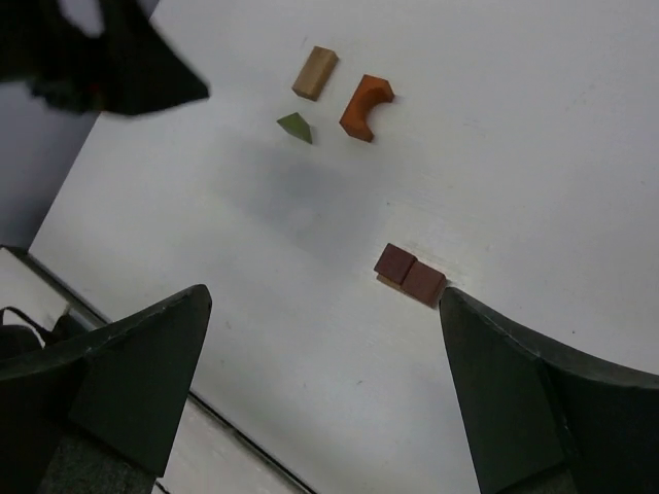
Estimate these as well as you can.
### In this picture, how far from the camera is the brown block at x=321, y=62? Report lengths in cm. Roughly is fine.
The brown block at x=321, y=62 is at a depth of 47cm.

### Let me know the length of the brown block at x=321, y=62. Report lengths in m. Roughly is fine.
From one end to the other, the brown block at x=321, y=62 is roughly 0.06m.

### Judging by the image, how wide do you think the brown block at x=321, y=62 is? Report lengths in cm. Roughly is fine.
The true width of the brown block at x=321, y=62 is 3cm.

